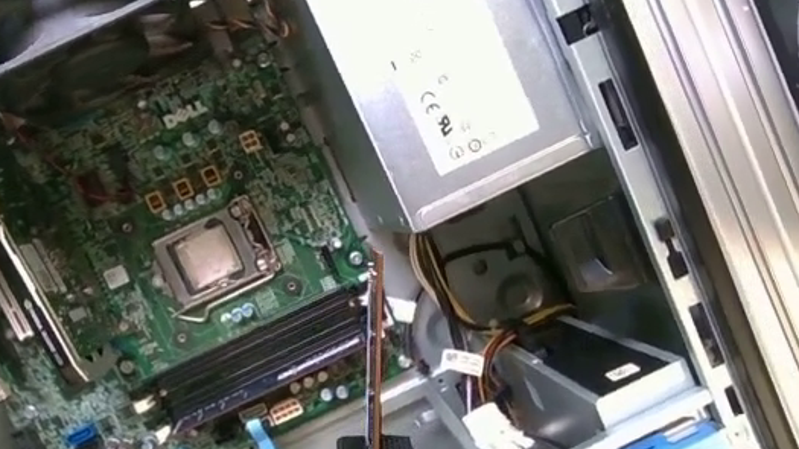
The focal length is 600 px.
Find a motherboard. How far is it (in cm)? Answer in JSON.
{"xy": [146, 264], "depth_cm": 36.9}
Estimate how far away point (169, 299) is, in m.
0.37
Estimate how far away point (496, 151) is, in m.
0.23
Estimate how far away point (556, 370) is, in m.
0.29
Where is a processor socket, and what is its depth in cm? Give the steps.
Pixel: (221, 256)
Edge pixels: (166, 284), (266, 232)
Span in the image = sqrt((266 - 166)^2 + (284 - 232)^2) = 113 px
Physical span: about 6.9 cm
Depth = focal length * physical span / span in the image = 600 * 6.9 / 113 = 36.6 cm
